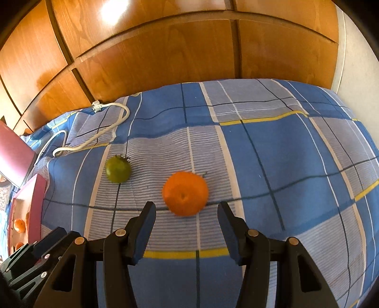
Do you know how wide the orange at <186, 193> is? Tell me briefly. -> 3.9 cm, roughly.
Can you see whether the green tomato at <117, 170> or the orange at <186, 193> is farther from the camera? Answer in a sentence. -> The green tomato, it's more distant.
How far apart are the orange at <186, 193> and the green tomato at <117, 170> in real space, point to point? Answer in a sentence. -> The distance is about 8.8 cm.
